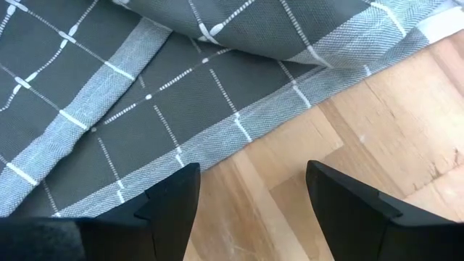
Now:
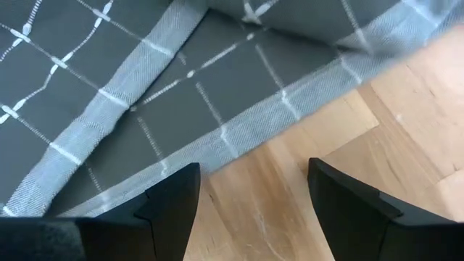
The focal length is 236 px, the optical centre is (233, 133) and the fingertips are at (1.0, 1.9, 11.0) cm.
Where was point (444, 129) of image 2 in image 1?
[405, 150]
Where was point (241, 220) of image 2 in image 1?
[210, 242]
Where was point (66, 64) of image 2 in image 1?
[29, 84]
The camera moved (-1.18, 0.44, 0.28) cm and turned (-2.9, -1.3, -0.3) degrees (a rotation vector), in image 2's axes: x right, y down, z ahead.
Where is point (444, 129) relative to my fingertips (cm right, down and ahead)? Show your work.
Match in image 1: (405, 150)
Lens distortion: small
Corrected for the turn = (405, 150) rotated by (2.9, 1.3, 0.3) degrees = (413, 139)
Shift in x = 413 − 444 = -31 px
Pixels from centre = 413 − 233 = 180 px
Depth = (focal length × move right − pixels from centre × move ahead) / shift = (236 × (-1.18) − 180 × 0.28) / (-31) = (-278.48 − 50.4) / (-31) = -328.88 / (-31) = 10.6 cm
Right of the camera = (x − centre x) × depth / focal length = (444 − 233) × 10.6 / 236 = 9.5 cm
Down from the camera = (y − centre y) × depth / focal length = (129 − 133) × 10.6 / 236 = -0.2 cm
From the fingertips = (right, down, depth) − fingertips = (9.5, -0.2, 10.6) − (1.0, 1.9, 11.0) = (8.5, -2.1, -0.4) cm
Would the fingertips close on that exact spot? no
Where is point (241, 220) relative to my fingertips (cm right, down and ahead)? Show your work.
Match in image 1: (210, 242)
Lens distortion: small
Corrected for the turn = (210, 242) rotated by (2.9, 1.3, 0.3) degrees = (215, 228)
Shift in x = 215 − 241 = -26 px
Pixels from centre = 215 − 233 = -18 px
Depth = (focal length × move right − pixels from centre × move ahead) / shift = (236 × (-1.18) − (-18) × 0.28) / (-26) = (-278.48 − (-5.04)) / (-26) = -273.44 / (-26) = 10.5 cm
Right of the camera = (x − centre x) × depth / focal length = (241 − 233) × 10.5 / 236 = 0.4 cm
Down from the camera = (y − centre y) × depth / focal length = (220 − 133) × 10.5 / 236 = 3.9 cm
From the fingertips = (right, down, depth) − fingertips = (0.4, 3.9, 10.5) − (1.0, 1.9, 11.0) = (-0.6, 2.0, -0.5) cm
Would the fingertips close on that exact spot? maybe
